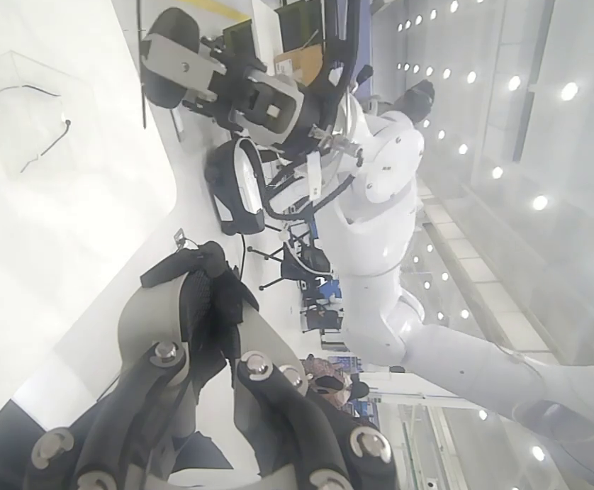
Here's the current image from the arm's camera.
Question: The point at (237, 228) or the point at (260, 351), which one's closer? Answer in a sentence.
Answer: Looking at the point at (260, 351) and the point at (237, 228), the camera sits closer to the point at (260, 351).

Question: Next, the distance between the point at (237, 228) and the point at (527, 227). Report lengths in millimetres. Answer in a sentence.
Answer: The actual distance between the point at (237, 228) and the point at (527, 227) is close to 4775 mm.

Question: What's the difference between how far the point at (101, 2) is and how far the point at (298, 383) is from the camera, in millimetres? Answer in a sentence.
Answer: From the viewpoint, the point at (101, 2) is farther than the point at (298, 383) by approximately 316 mm.

Question: So is the point at (527, 227) further from the camera than 12000 mm, would you say?
Answer: No.

Question: How far back is the point at (482, 483) relative to the point at (105, 307), as seen by the camera, in millimetres? Answer in a sentence.
Answer: Seen from the camera, the point at (482, 483) lies further off than the point at (105, 307) by about 3771 mm.

Question: how far away is the point at (260, 351) from the point at (105, 307)
Report lengths in millimetres. Answer in a sentence.
Answer: The straight-line distance between the point at (105, 307) and the point at (260, 351) is 1301 mm.

Question: how far the point at (482, 483) from the point at (298, 383)
Report lengths in millimetres. Answer in a sentence.
Answer: The point at (482, 483) and the point at (298, 383) sit about 6417 mm from each other.

